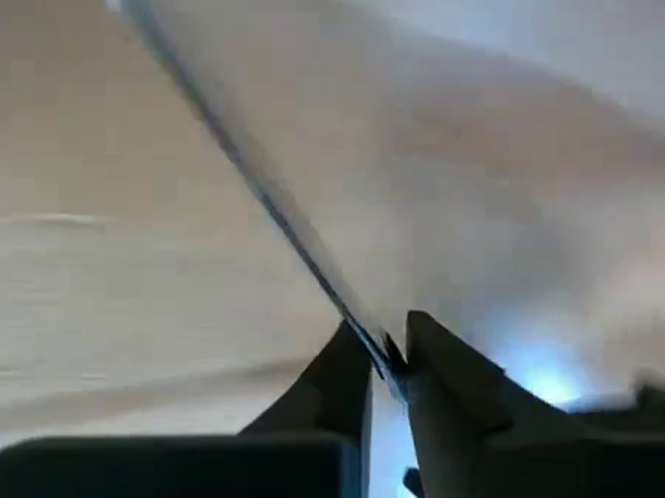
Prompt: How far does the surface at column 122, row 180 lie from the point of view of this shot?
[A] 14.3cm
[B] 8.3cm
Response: [B]

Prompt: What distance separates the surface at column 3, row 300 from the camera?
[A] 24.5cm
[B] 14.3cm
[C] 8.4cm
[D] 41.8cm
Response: [C]

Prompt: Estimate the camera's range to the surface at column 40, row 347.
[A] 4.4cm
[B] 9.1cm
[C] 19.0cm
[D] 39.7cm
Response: [B]

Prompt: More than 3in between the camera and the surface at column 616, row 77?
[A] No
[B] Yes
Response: [B]

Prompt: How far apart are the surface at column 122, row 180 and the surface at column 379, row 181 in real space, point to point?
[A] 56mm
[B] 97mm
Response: [A]

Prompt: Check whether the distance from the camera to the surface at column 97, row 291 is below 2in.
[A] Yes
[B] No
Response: [B]

